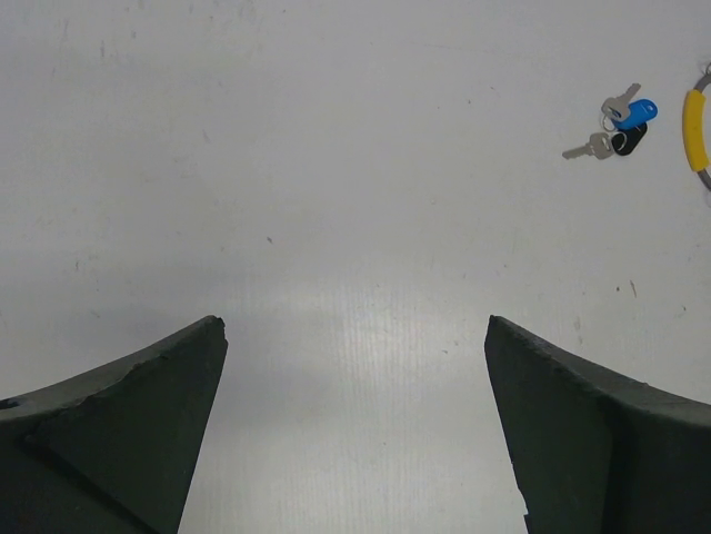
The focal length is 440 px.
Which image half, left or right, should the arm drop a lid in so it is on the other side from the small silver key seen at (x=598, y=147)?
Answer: Left
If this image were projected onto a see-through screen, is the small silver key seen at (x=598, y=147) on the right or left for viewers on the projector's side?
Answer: Right
